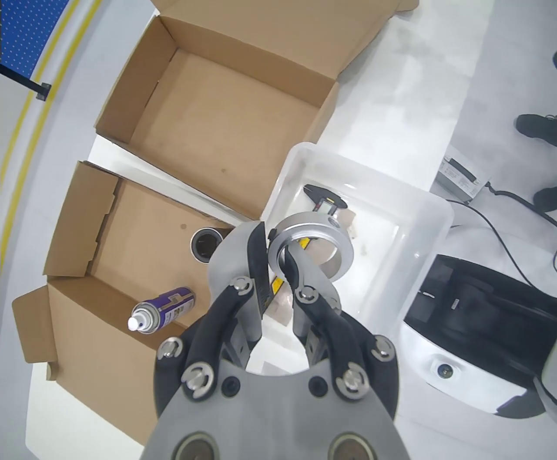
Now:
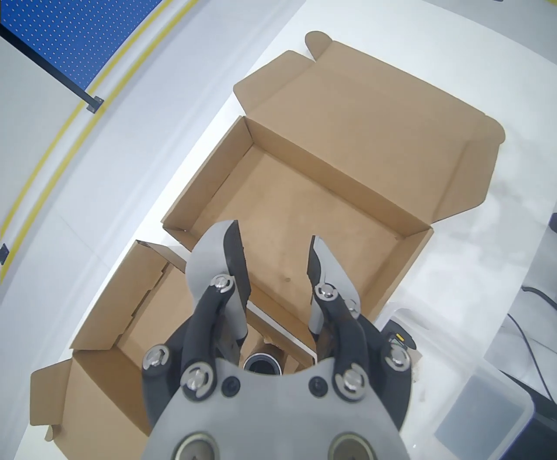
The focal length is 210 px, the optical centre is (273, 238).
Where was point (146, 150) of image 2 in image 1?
hidden
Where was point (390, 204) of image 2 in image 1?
[302, 69]
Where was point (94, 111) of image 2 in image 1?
[44, 99]
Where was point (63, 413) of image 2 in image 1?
[55, 347]
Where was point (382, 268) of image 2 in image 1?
hidden
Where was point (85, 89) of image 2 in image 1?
[30, 78]
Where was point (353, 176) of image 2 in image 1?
[262, 49]
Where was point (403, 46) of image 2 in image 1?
out of view
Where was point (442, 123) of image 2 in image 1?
out of view
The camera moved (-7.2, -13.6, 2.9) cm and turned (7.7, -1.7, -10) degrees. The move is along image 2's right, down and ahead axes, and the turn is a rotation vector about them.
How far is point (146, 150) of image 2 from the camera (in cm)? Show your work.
Match in image 1: hidden, so can't triangulate
Estimated depth ≈ 138.9 cm
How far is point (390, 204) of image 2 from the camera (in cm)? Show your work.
Match in image 1: (302, 69)
Lens distortion: too large to triangulate
Estimated depth ≈ 27.2 cm
